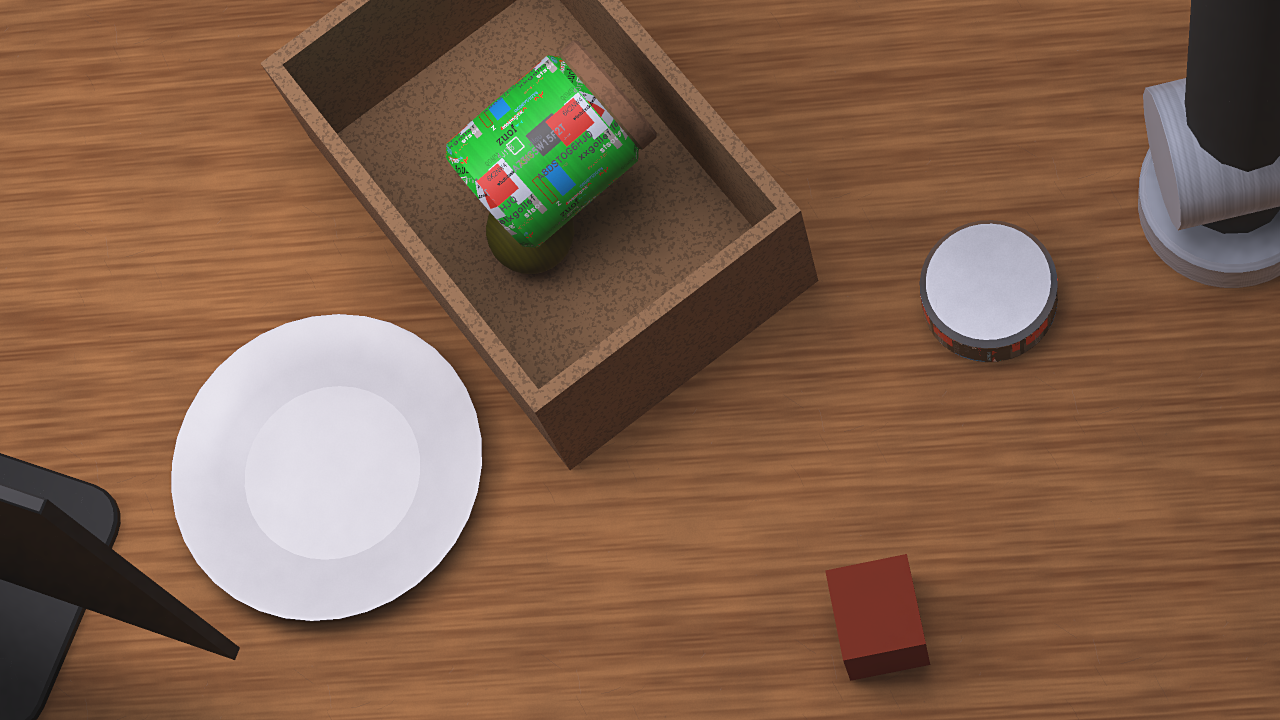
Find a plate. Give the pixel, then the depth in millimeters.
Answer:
(326,467), 1712 millimeters

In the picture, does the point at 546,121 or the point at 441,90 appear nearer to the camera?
the point at 546,121

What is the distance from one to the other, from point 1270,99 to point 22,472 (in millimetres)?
824

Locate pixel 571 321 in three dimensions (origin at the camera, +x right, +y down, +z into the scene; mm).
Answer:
(-44, -25, 1721)

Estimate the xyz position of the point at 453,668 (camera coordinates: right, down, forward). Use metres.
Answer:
(-0.116, 0.192, 1.660)

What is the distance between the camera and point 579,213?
1745 millimetres

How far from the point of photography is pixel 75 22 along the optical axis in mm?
1852

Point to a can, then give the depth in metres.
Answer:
(989, 291), 1.651 metres

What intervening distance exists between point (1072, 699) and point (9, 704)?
2.177 feet

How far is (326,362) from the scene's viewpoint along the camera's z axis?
5.675ft

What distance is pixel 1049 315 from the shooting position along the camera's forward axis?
164.9 cm

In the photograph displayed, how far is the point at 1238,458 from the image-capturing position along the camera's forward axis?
162.9 centimetres

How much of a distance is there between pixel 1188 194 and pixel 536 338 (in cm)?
42.8

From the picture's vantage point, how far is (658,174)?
1745 mm

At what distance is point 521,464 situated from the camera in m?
1.697

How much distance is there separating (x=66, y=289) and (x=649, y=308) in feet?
1.433

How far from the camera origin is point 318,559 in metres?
1.693

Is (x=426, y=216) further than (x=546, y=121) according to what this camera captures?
Yes
